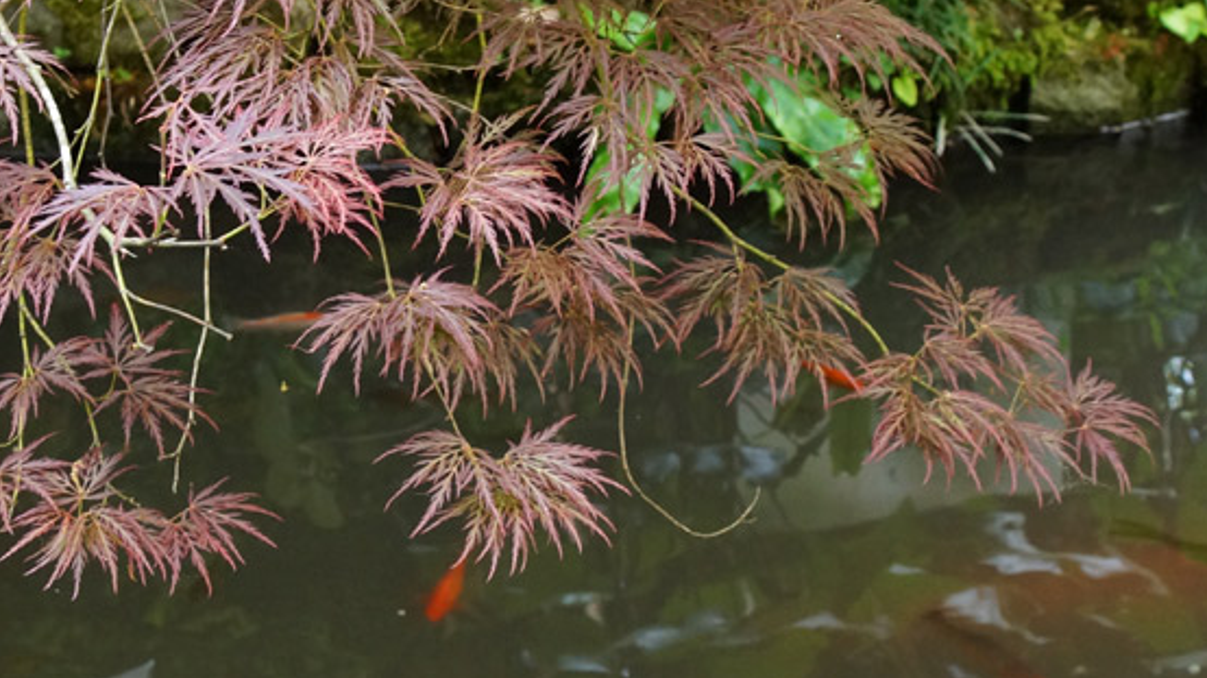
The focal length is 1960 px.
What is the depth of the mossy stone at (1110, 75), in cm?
411.3
